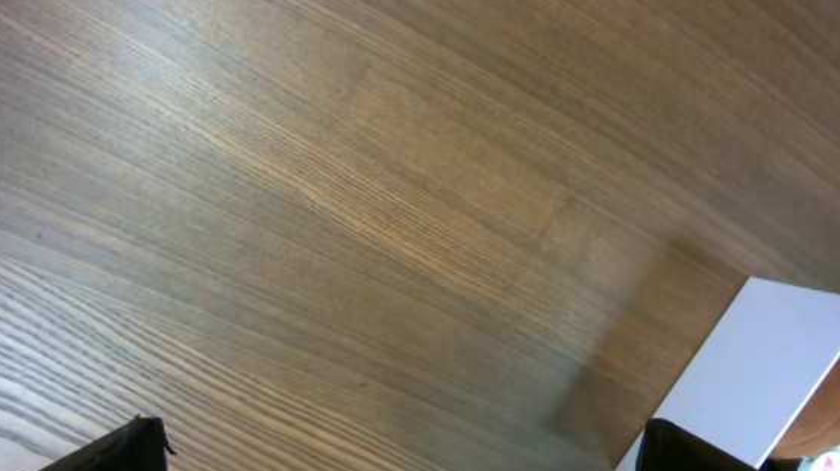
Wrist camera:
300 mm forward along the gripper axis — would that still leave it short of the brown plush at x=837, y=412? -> No
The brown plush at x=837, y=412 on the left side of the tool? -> No
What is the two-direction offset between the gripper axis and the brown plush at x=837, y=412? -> Right by 275 mm and down by 146 mm
